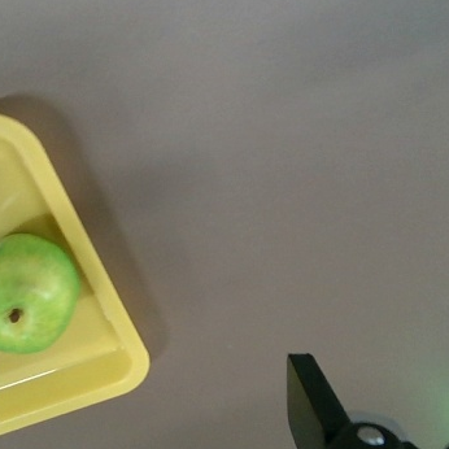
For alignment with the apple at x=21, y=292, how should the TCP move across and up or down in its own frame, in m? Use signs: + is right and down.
-0.086, 0.031
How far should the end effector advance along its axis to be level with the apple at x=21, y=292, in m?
0.160
